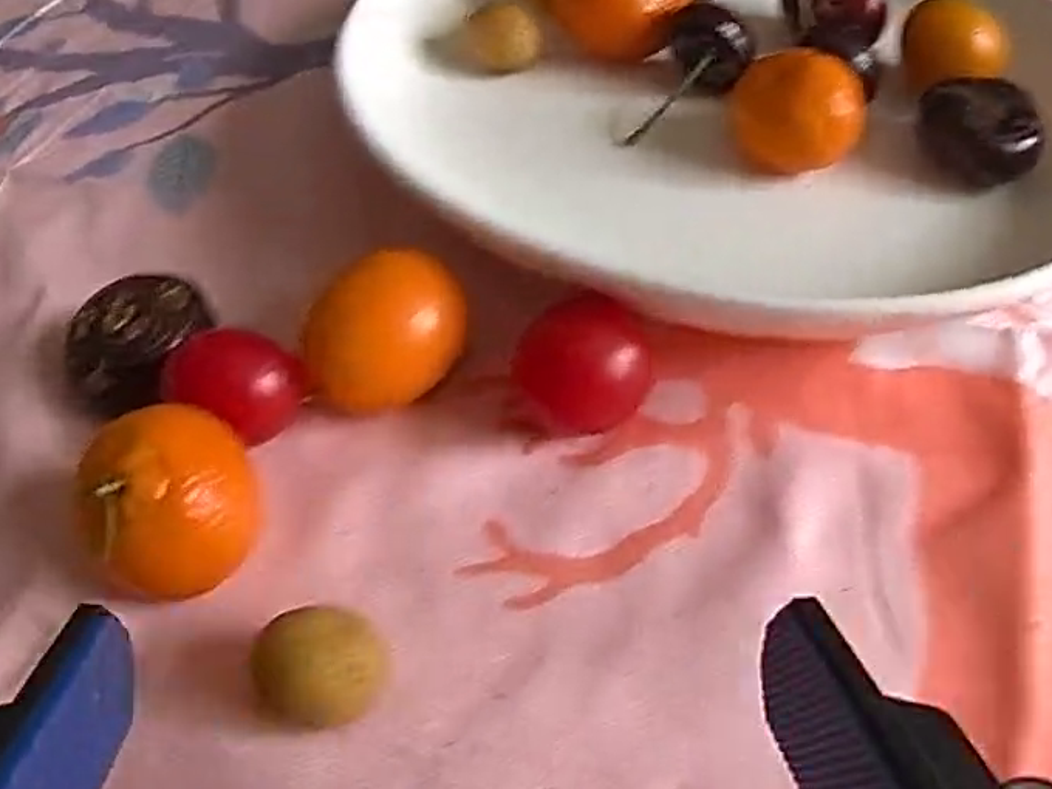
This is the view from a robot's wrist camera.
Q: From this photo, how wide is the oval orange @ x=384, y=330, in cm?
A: Roughly 4.2 cm
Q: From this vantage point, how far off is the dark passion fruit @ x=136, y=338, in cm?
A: Roughly 22.4 cm
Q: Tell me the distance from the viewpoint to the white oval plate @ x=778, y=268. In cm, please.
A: Roughly 23.6 cm
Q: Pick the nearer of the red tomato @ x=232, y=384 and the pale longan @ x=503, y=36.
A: The red tomato
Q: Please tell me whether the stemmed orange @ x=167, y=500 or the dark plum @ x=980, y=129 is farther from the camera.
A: The dark plum
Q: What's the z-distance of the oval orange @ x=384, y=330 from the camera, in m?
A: Roughly 0.210 m
